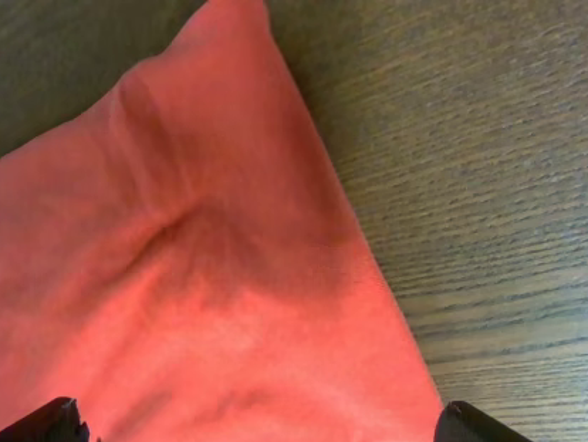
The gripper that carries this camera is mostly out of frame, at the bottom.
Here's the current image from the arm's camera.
[INFO] forward gap from fingertips along the approach axis to the fabric @ column 154, row 277: 102 mm
[INFO] the fabric @ column 154, row 277 side relative to gripper (left/right): left
